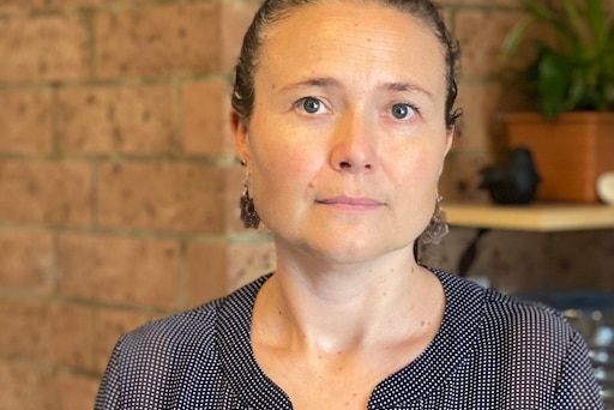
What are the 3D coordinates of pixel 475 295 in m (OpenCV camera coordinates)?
(0.19, 0.10, 1.43)

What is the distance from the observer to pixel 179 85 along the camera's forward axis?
198 centimetres

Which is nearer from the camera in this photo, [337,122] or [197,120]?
[337,122]

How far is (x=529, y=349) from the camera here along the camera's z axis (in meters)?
1.34

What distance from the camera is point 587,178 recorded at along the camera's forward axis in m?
2.09

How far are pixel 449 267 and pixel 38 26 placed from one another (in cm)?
82

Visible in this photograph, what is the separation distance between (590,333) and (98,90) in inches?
35.7

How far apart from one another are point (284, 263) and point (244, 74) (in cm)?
21

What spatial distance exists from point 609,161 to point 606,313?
0.83 feet

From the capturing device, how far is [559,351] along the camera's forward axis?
4.40 feet

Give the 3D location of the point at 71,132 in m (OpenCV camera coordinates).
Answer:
(-0.40, -0.12, 2.18)

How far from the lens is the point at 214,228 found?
76.2 inches

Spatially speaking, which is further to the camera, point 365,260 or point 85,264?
point 85,264

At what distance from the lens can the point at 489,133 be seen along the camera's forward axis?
2236 mm

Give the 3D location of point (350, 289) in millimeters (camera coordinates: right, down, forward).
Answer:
(47, 91, 1376)

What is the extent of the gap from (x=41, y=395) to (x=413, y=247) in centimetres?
105

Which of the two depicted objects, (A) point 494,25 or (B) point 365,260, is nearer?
(B) point 365,260

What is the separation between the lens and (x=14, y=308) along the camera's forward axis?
2310 mm

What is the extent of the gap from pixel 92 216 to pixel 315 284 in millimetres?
854

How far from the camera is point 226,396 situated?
138 centimetres

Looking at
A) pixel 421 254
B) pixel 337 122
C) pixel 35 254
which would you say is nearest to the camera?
pixel 337 122

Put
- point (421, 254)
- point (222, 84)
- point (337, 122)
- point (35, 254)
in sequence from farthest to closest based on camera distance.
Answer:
point (35, 254) > point (222, 84) > point (421, 254) > point (337, 122)

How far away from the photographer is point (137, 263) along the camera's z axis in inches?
81.4
